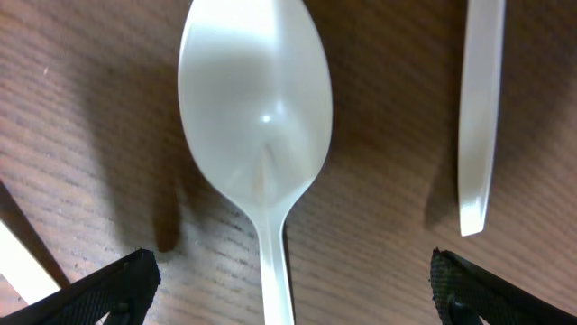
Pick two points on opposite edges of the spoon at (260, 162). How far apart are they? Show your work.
True size ≈ 3.5 cm
Opposite edges: (196, 162), (323, 162)
Size in the image = 323 − 196 = 127 px
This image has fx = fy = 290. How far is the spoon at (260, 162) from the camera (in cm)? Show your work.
Depth = focal length × true size ÷ size in the image = 290 × 3.5 ÷ 127 = 8.0 cm
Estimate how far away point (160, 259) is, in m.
0.100
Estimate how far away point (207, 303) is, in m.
0.111
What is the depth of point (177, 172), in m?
0.088
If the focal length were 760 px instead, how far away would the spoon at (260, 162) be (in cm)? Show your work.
Depth = focal length × true size ÷ size in the image = 760 × 3.5 ÷ 127 = 20.9 cm
